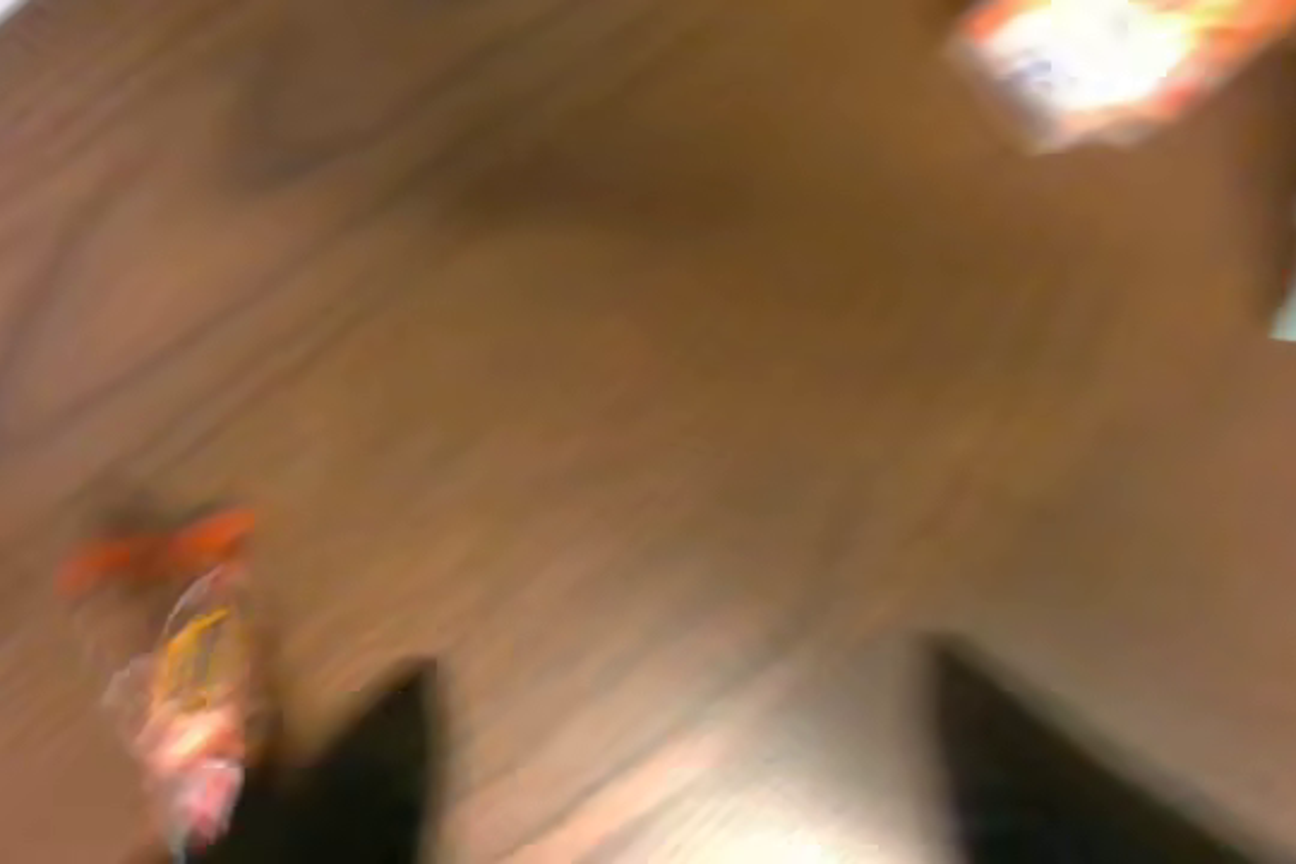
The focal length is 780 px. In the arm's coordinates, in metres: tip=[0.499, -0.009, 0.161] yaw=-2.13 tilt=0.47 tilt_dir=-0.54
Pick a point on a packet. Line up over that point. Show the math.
Packet: pixel (186, 673)
Where the gripper would land: (665, 553)
Error right in the picture ≈ -0.161 m
Error up in the picture ≈ -0.042 m
Picture right, in the arm's axes = (cos(yaw), sin(yaw)) = (cos(-2.13), sin(-2.13)) = (-0.531, -0.848)
Picture up, in the arm's axes = (-sin(yaw), cos(yaw)) = (0.848, -0.531)
Move = error right · picture right + error up · picture up = -0.161 · (-0.531, -0.848) + (-0.042) · (0.848, -0.531) = (0.050, 0.159) m
New position = tip + move = (0.499, -0.009) + (0.050, 0.159) = (0.549, 0.150) m
Distance to move = √(0.050² + 0.159²) = 0.167 m
Lined up before moving (within 0.02 m)? 0.167 ≥ 0.02, so no
